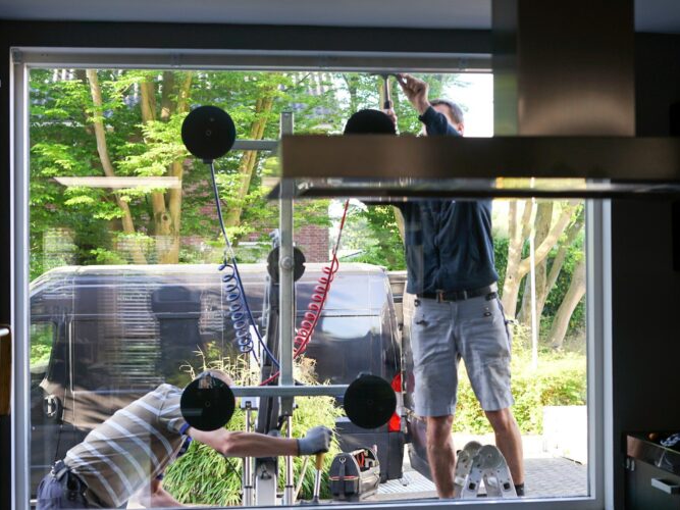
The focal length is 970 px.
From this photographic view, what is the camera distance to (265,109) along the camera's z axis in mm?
4265

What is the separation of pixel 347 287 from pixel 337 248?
0.18m

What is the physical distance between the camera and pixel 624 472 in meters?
4.25

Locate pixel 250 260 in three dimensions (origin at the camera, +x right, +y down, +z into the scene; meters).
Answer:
(-0.39, 0.02, 4.24)

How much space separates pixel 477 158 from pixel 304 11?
6.80ft

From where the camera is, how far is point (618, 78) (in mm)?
2372

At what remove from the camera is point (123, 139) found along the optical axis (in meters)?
4.19

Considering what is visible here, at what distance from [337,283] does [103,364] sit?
1061mm

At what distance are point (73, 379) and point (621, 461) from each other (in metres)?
2.41

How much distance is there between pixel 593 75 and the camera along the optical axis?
237 cm

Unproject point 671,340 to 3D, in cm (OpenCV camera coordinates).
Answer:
(149, 38, 431)

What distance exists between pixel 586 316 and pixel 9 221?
2.55 meters

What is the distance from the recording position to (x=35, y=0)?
3.75m

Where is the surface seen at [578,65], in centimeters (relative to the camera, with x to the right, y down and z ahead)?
(59, -47, 237)

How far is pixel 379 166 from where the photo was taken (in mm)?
2014

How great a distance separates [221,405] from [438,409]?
962 mm

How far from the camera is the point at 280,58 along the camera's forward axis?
426 cm

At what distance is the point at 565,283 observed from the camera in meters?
4.41
